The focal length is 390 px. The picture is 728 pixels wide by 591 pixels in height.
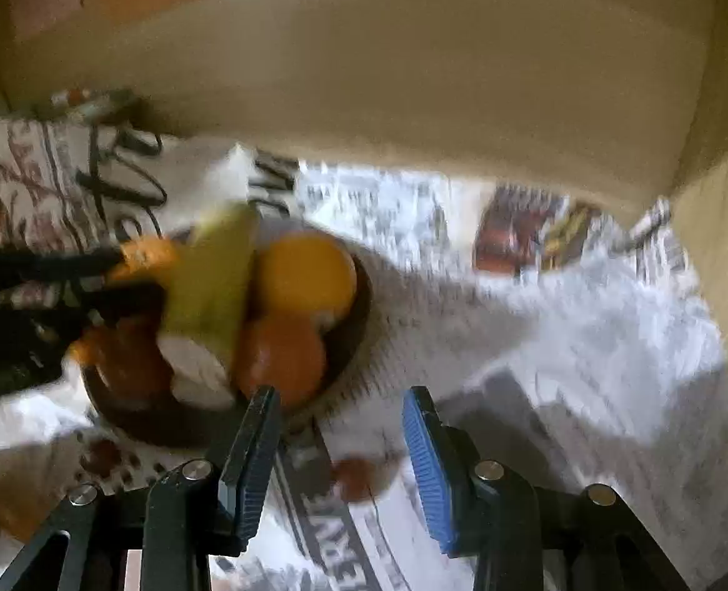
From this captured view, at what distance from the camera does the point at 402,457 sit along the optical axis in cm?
17.9

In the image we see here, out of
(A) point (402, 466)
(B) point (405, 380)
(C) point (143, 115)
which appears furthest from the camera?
(C) point (143, 115)

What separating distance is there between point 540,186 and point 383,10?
183 mm

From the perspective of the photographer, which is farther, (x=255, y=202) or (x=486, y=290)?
(x=255, y=202)

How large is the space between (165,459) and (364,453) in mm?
106

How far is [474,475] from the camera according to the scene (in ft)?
0.248

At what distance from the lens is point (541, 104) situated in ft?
0.781

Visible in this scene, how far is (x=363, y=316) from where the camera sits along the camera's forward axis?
21.7cm

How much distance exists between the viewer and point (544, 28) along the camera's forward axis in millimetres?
196

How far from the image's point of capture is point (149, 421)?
0.173 meters

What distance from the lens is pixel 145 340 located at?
171 mm

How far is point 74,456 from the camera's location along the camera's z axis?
6.62 inches

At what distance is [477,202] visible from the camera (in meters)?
0.301

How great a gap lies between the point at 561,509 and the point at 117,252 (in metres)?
0.227

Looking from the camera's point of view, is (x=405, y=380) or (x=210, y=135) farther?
(x=210, y=135)

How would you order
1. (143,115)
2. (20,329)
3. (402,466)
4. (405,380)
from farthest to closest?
(143,115) > (405,380) > (402,466) > (20,329)

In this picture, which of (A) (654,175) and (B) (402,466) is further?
(A) (654,175)

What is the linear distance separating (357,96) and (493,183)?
130 mm

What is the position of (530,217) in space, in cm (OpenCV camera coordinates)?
(13.9, -6.5, 29.6)

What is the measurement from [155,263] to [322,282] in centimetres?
9.9

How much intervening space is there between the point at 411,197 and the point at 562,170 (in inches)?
5.10

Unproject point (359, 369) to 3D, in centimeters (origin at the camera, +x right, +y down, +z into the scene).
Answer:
(-0.3, 4.1, 21.4)

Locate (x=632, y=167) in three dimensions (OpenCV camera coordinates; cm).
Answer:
(21.8, -10.3, 24.3)
